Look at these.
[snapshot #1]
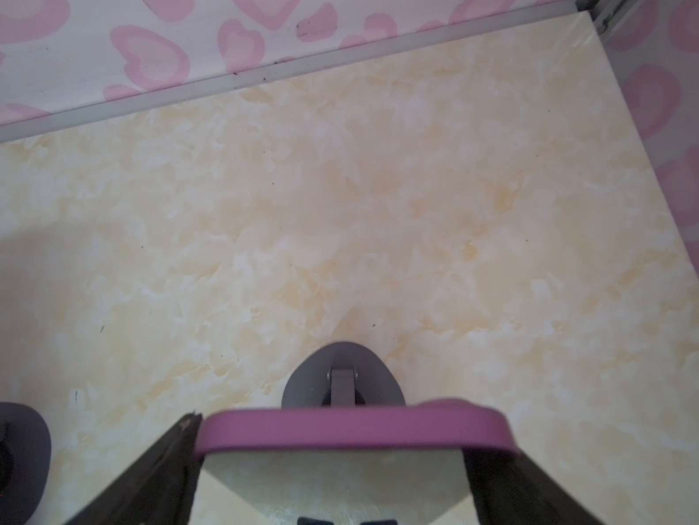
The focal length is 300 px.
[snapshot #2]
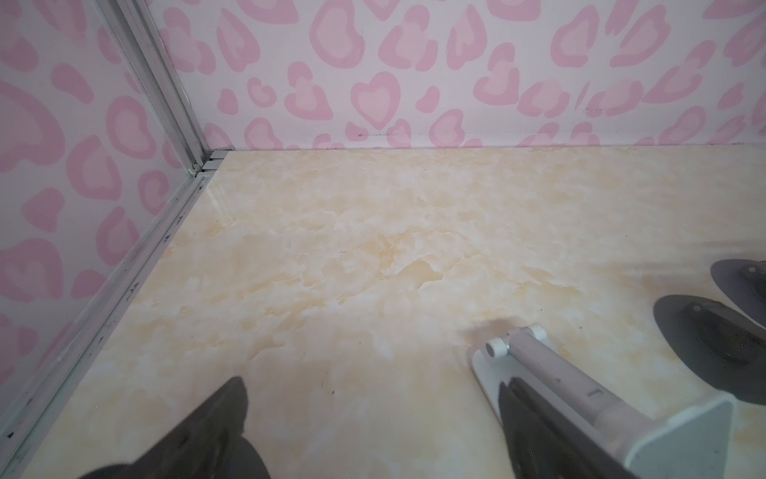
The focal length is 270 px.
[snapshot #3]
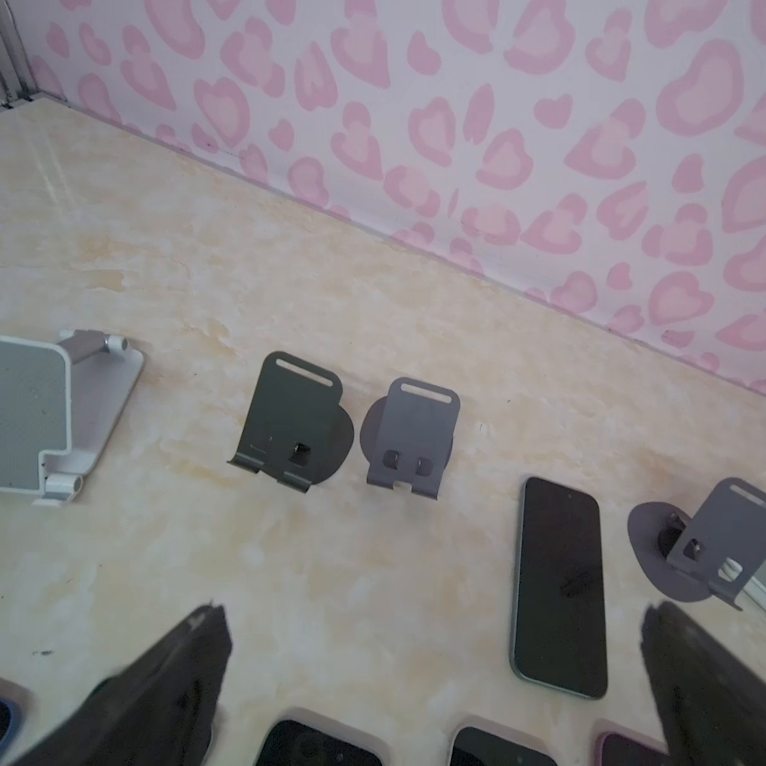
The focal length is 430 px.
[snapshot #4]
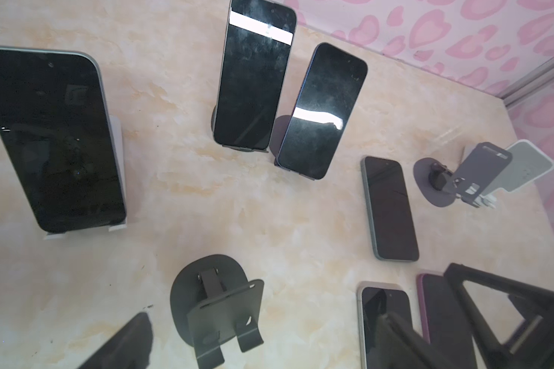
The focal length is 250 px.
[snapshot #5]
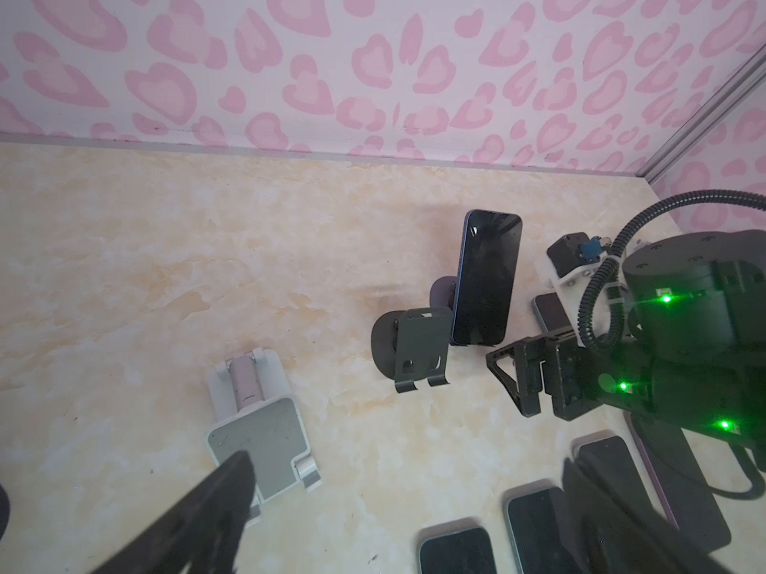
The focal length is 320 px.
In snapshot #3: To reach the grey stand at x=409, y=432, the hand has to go left.
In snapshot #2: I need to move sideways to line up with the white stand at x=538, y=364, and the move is 10.5 cm to the right.
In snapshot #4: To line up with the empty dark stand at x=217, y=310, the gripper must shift left.
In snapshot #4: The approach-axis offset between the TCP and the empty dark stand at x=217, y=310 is 6.5 cm.
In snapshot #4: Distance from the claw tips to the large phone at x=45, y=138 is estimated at 21.3 cm.
